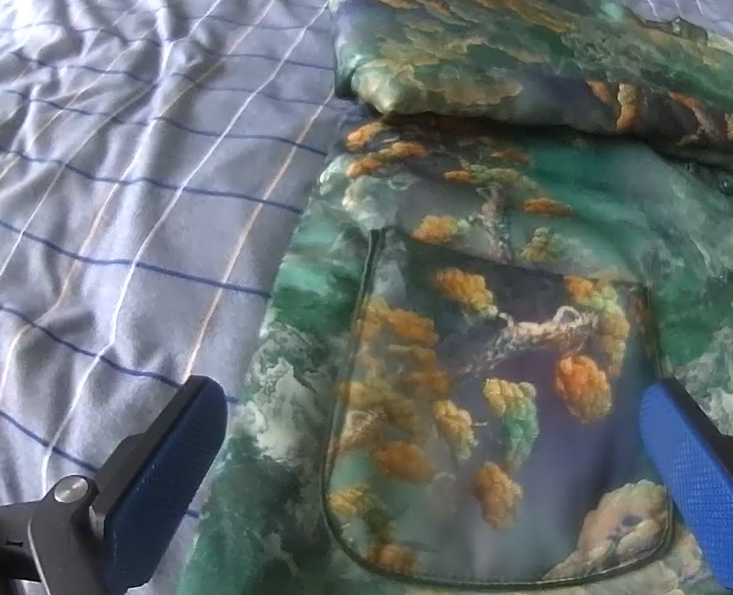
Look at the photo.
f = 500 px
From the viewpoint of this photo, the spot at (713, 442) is 0.077 m away.
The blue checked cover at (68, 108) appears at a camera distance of 0.311 m.
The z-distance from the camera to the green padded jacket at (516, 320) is 0.214 m.
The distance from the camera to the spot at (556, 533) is 0.166 m.
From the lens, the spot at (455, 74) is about 0.268 m away.
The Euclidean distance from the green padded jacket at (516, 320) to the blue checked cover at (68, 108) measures 0.340 m.
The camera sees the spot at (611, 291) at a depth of 0.223 m.
